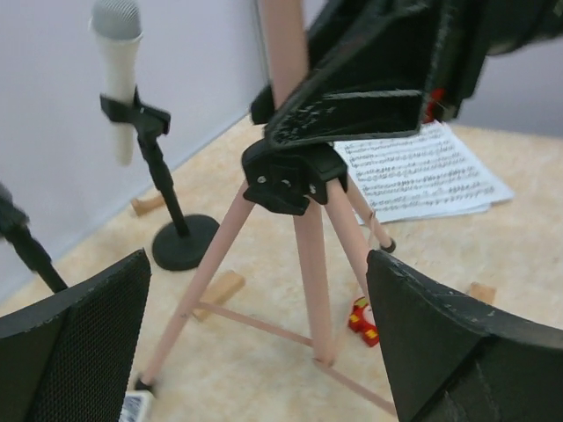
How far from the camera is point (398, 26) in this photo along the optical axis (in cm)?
17.0

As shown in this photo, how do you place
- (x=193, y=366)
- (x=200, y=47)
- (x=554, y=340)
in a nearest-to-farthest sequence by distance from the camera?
(x=554, y=340) → (x=193, y=366) → (x=200, y=47)

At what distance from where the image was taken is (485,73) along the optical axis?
696 millimetres

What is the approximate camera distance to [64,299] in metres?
0.09

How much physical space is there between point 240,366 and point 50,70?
1.650 feet

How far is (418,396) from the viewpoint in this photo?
104 mm

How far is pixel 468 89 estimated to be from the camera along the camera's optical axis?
7.36 inches

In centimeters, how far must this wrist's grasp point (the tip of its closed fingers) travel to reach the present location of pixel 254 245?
40.3

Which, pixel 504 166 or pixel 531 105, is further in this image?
pixel 531 105

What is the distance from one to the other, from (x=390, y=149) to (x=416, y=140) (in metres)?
0.06

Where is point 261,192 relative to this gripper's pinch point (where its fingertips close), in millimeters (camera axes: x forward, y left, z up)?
(63, 2, 30)

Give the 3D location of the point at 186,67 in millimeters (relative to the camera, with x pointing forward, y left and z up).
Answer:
(747, 190, 287)

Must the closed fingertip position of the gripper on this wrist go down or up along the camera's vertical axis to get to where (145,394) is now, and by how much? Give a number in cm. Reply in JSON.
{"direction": "down", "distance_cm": 16.9}

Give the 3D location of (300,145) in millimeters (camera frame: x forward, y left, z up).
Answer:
(200, -10, 34)

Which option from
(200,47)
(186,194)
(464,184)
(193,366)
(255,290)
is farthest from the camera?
(200,47)

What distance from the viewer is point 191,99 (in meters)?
0.78

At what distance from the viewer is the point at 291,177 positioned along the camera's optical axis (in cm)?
20.7

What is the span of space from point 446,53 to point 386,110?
0.04 metres

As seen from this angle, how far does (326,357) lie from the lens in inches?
13.92

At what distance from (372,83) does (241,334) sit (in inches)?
13.33

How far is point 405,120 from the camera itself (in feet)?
0.65

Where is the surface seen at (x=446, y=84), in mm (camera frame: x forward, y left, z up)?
(190, -80, 62)

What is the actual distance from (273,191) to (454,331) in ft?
0.45

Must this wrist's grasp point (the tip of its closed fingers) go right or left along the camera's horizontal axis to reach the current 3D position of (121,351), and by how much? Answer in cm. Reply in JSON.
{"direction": "left", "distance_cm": 4.0}

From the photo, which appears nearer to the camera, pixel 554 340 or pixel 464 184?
pixel 554 340

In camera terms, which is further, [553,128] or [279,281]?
[553,128]

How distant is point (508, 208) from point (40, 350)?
589 millimetres
